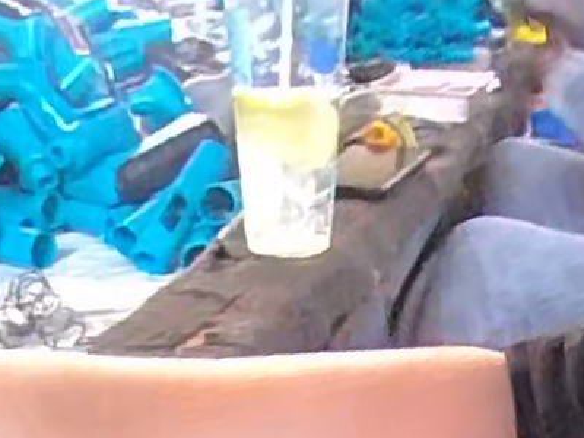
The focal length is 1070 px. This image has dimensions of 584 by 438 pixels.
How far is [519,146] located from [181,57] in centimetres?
59.8

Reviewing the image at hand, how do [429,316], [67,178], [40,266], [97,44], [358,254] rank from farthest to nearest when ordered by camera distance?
[97,44], [429,316], [67,178], [40,266], [358,254]

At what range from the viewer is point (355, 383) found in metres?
0.316

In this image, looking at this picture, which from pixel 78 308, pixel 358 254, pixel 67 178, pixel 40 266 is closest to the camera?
pixel 78 308

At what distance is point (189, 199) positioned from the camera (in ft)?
2.785

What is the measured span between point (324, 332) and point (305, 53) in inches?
7.70

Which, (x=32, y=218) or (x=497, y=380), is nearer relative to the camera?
(x=497, y=380)

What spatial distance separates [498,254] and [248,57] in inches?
22.32

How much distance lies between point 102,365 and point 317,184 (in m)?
0.460

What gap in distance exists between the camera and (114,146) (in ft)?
3.138

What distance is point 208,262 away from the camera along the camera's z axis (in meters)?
0.705

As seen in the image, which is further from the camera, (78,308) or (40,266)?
(40,266)

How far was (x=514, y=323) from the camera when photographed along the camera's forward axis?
49.87 inches

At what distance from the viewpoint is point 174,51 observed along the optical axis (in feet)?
5.272

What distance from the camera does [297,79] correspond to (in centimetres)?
75.6

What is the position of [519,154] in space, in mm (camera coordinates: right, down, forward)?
(377, -108, 1794)

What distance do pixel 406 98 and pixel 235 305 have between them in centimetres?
104.8

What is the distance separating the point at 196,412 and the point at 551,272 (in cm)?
105.5

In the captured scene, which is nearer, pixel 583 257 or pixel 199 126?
pixel 199 126

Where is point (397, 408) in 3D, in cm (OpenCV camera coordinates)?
(3.1, 5.5, 31.0)

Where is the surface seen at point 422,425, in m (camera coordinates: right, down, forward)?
(0.038, 0.060, 0.308)

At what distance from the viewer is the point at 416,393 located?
0.317 metres

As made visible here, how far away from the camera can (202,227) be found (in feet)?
2.748
